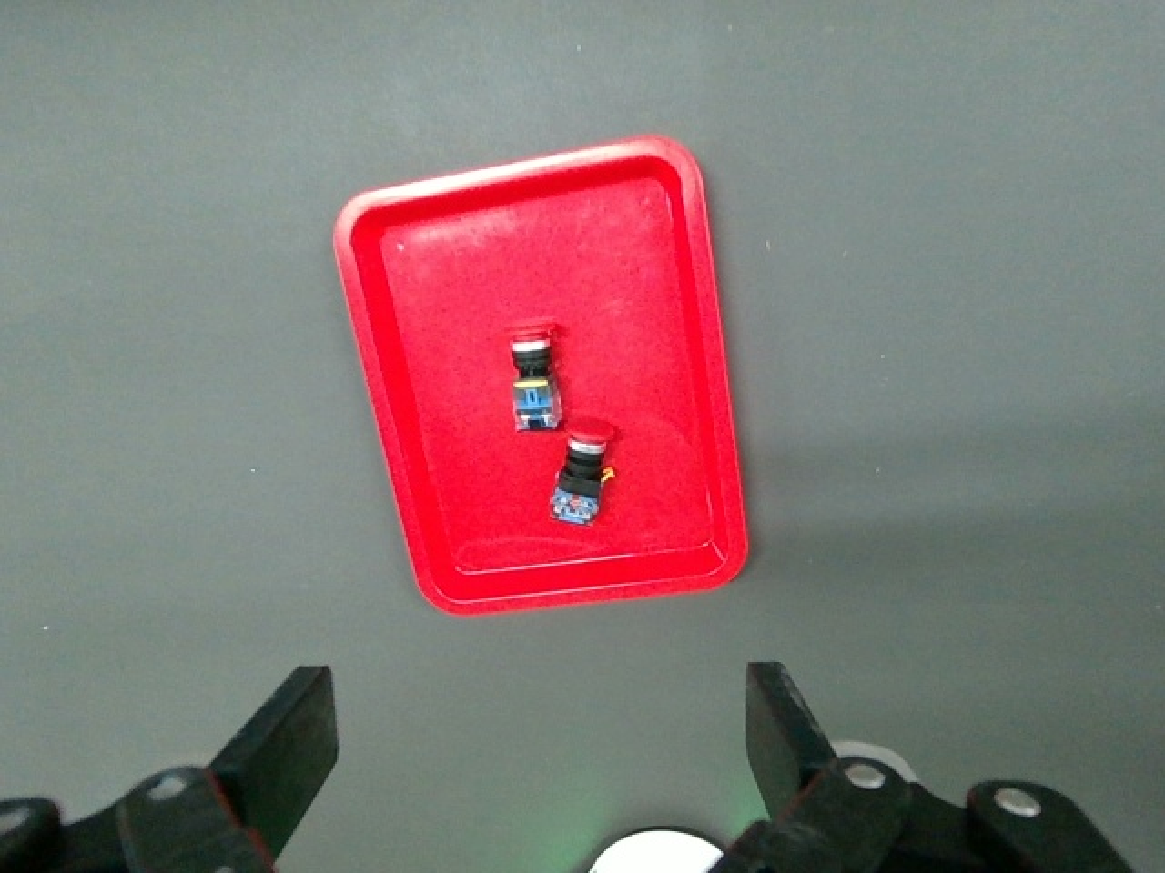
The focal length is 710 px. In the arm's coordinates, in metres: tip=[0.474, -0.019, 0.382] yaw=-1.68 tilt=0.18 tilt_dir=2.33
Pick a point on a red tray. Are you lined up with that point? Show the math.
Red tray: pixel (454, 271)
Going straight down, the gripper lands at: (635, 410)
Offset right in the picture ≈ -0.135 m
Offset up in the picture ≈ 0.107 m
Picture right, in the arm's axes = (cos(yaw), sin(yaw)) = (cos(-1.68), sin(-1.68)) = (-0.109, -0.994)
Picture up, in the arm's axes = (-sin(yaw), cos(yaw)) = (0.994, -0.109)
Move = offset right × picture right + offset up × picture up = -0.135 × (-0.109, -0.994) + 0.107 × (0.994, -0.109) = (0.121, 0.123) m
Target = tip + move = (0.474, -0.019) + (0.121, 0.123) = (0.595, 0.104) m
Length of the move = √(0.121² + 0.123²) = 0.173 m
Lined up (within 0.02 m)? 0.173 ≥ 0.02, so no
